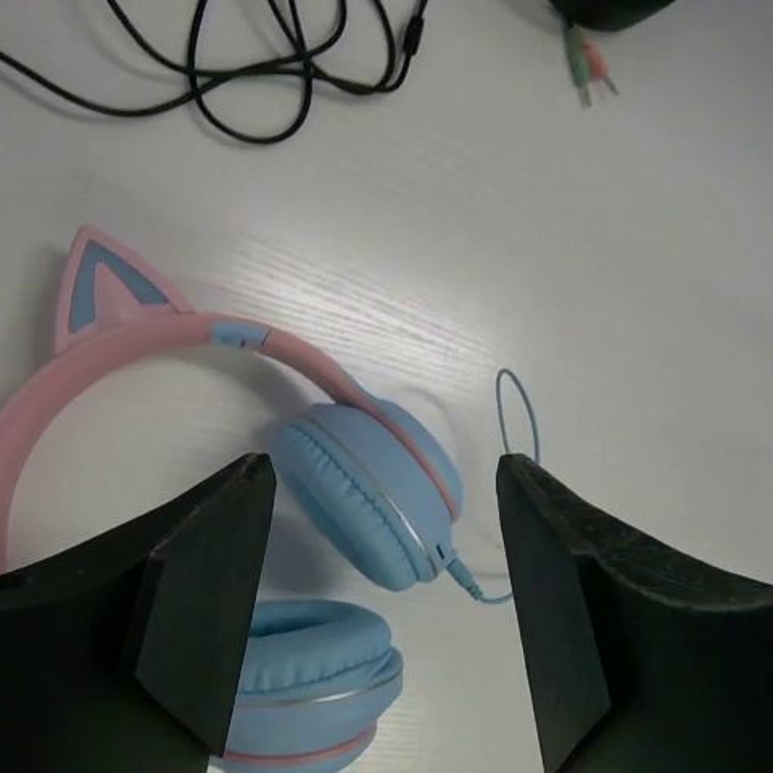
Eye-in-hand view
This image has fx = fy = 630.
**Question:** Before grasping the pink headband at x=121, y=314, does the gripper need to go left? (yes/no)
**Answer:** yes

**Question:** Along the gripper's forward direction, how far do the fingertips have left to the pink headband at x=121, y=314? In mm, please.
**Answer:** about 95 millimetres

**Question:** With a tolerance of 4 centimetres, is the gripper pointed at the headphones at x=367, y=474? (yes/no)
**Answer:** no

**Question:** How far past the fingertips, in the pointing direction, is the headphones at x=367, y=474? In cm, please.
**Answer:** about 4.5 centimetres

